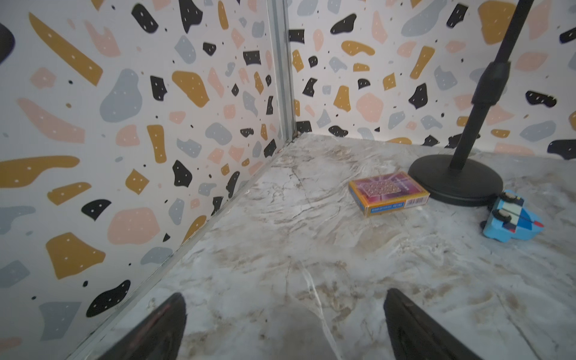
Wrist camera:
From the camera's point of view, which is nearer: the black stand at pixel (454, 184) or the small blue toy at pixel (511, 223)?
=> The small blue toy.
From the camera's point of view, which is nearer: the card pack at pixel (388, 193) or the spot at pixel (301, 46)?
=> The card pack at pixel (388, 193).
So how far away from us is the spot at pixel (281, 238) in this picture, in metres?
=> 0.268 metres.
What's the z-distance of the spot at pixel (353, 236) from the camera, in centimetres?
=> 25.7 centimetres.
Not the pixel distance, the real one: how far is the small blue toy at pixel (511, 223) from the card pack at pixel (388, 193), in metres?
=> 0.124 metres.
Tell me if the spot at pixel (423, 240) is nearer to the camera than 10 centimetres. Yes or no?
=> No.
